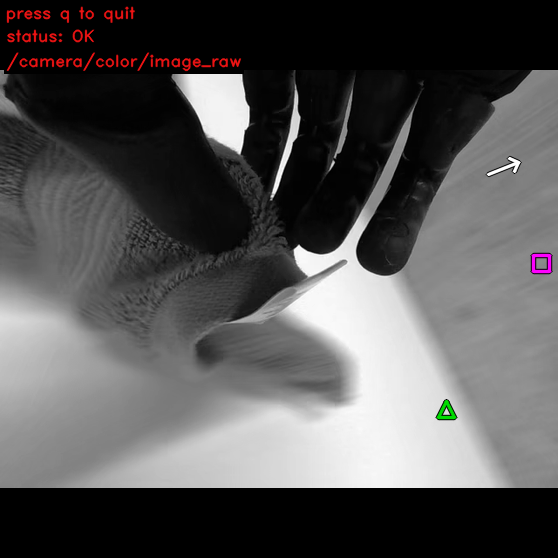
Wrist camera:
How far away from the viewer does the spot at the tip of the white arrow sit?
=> about 51.7 centimeters
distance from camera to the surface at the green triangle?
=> about 51.9 centimeters
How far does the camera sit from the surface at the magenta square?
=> about 49.1 centimeters
